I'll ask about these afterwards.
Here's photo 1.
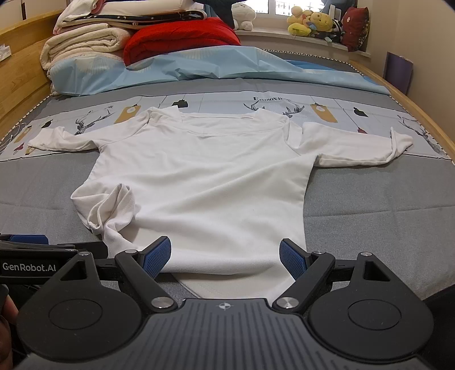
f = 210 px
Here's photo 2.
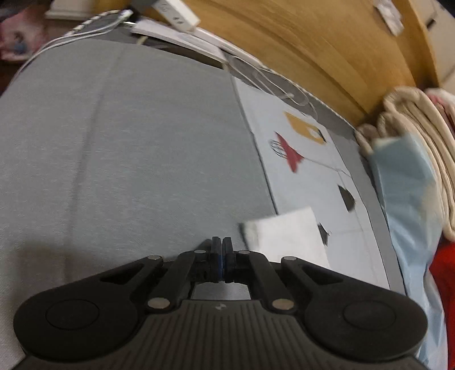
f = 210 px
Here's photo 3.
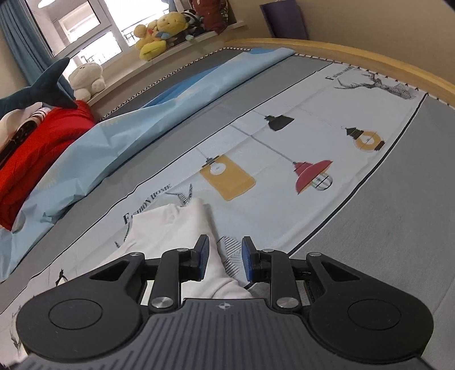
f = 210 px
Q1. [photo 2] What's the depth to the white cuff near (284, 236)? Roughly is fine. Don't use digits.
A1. Two hundred twenty-six millimetres

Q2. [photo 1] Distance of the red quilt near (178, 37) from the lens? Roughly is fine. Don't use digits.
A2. Seven hundred forty-one millimetres

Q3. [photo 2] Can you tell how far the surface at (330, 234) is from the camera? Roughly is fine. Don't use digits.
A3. Two hundred eighty millimetres

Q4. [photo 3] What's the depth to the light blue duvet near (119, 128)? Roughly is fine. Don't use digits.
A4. Five hundred fifty-five millimetres

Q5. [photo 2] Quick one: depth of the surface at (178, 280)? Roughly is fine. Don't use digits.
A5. Seventy-five millimetres

